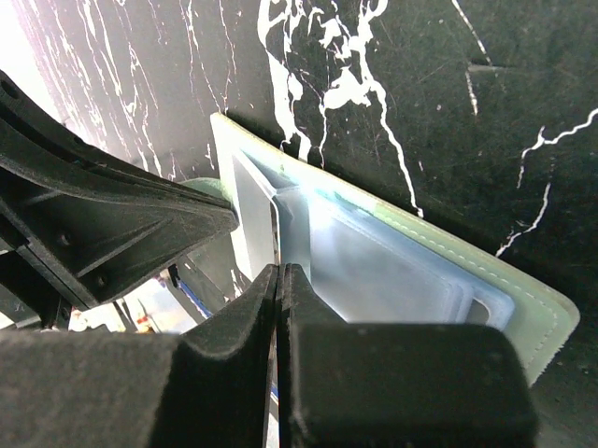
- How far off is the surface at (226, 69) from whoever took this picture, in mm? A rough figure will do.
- The surface at (226, 69) sits about 155 millimetres away.
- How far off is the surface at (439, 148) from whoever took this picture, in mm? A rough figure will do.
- The surface at (439, 148) sits about 95 millimetres away.
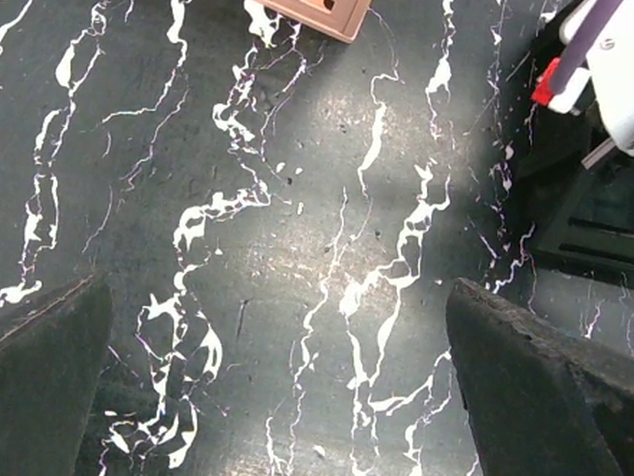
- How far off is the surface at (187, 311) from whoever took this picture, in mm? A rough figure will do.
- The surface at (187, 311) sits about 327 millimetres away.
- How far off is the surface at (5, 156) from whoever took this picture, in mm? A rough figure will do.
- The surface at (5, 156) sits about 320 millimetres away.
